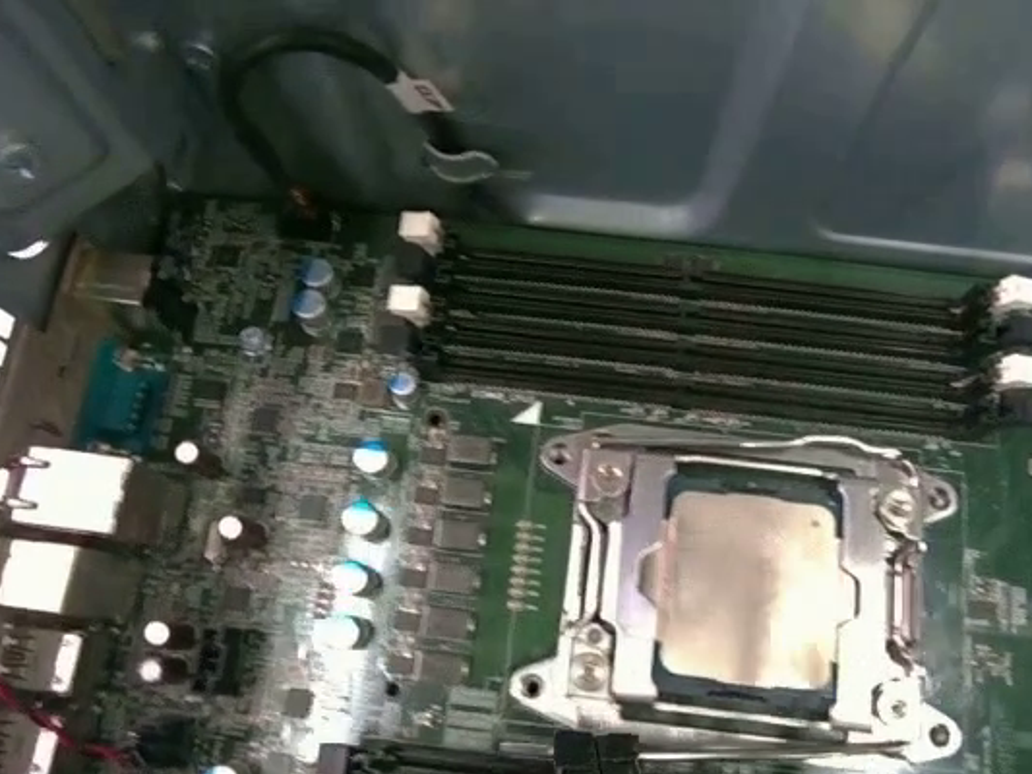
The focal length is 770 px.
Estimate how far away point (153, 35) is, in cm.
14.8
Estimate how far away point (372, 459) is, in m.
0.182
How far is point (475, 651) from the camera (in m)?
0.179
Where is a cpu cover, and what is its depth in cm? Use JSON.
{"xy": [883, 581], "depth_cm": 17.8}
